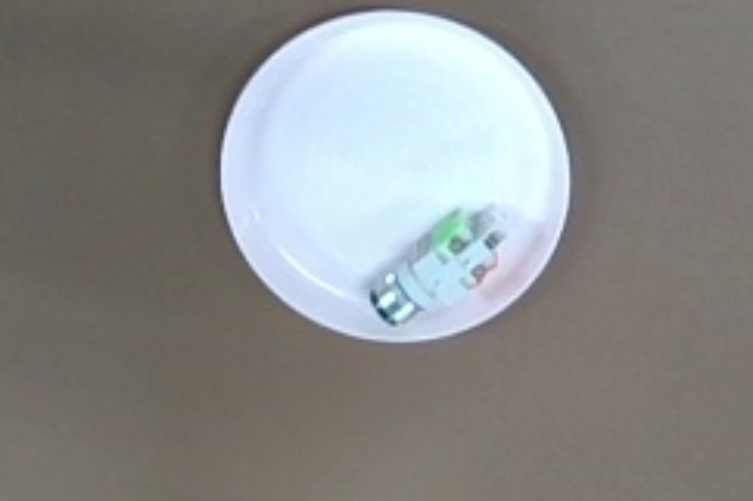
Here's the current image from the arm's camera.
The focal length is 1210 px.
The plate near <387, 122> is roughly 183 millimetres across.
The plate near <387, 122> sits 641 millimetres from the camera.
